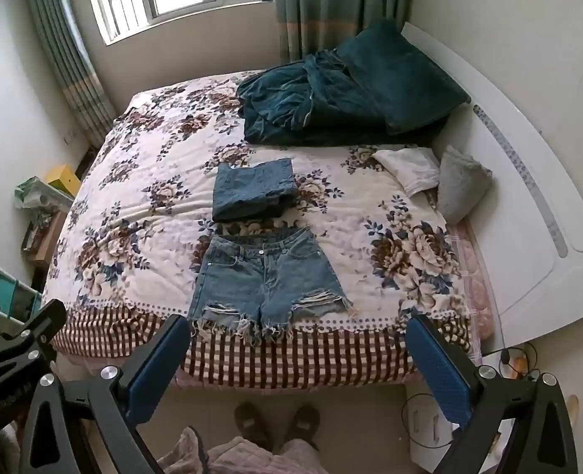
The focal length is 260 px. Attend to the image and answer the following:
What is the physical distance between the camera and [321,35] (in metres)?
1.353

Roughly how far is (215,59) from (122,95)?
0.911 m

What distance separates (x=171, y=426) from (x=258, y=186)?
3.764 ft

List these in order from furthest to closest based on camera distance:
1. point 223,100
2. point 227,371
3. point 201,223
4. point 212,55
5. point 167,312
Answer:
point 212,55, point 223,100, point 201,223, point 167,312, point 227,371

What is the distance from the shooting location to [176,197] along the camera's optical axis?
0.938 m

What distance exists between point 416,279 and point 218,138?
102.0 centimetres

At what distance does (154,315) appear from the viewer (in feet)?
2.287

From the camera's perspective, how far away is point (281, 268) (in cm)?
77.6

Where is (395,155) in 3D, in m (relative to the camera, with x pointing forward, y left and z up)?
(0.970, -0.425, 0.338)

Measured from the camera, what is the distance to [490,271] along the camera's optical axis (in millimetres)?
752

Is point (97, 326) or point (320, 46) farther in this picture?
point (320, 46)

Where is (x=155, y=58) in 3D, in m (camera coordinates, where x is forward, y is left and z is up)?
(1.424, 1.046, 1.362)

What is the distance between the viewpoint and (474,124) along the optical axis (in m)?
0.797

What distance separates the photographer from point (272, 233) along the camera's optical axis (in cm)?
85.1

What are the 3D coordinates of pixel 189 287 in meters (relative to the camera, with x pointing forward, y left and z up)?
(0.751, 0.318, -0.157)

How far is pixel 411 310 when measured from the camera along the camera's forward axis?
69.8 cm

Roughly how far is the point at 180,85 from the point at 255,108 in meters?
0.785

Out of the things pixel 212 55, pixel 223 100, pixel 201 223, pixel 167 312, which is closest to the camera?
pixel 167 312

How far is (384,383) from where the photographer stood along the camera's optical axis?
2.095ft

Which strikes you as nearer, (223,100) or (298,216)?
(298,216)

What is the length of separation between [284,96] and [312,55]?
15.44 inches

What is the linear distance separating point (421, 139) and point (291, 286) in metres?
0.939
